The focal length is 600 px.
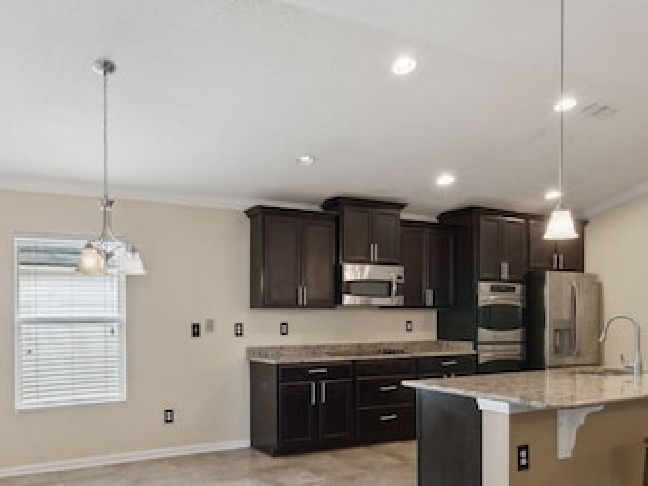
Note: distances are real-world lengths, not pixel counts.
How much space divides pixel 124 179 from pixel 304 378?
2307mm

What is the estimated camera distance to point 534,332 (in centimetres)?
663

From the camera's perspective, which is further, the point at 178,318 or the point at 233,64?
the point at 178,318

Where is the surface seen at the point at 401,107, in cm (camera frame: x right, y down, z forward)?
(52, -92, 429)

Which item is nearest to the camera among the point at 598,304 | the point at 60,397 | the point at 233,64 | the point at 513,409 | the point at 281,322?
the point at 513,409

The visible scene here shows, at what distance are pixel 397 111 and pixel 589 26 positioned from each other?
51.4 inches

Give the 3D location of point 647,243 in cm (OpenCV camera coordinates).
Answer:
(339, 2, 654)

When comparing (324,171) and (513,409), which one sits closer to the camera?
(513,409)

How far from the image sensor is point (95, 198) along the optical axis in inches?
200

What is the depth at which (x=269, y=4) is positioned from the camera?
3087 mm

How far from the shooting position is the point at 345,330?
6.25 metres

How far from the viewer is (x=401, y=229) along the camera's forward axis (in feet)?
20.8

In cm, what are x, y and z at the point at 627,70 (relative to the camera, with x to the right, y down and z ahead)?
(193, -108, 407)

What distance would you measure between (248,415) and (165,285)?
1.49 meters

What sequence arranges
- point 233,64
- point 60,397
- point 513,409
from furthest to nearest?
point 60,397 → point 233,64 → point 513,409

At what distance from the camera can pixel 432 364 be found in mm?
6056

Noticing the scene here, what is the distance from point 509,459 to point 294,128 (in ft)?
8.67

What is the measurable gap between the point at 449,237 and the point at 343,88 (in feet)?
10.6

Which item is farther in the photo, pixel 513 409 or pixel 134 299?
pixel 134 299

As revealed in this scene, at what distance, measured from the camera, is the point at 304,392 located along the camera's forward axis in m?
5.32

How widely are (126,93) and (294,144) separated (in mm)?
1375

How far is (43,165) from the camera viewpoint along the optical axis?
4.55m

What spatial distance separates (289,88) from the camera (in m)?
3.86
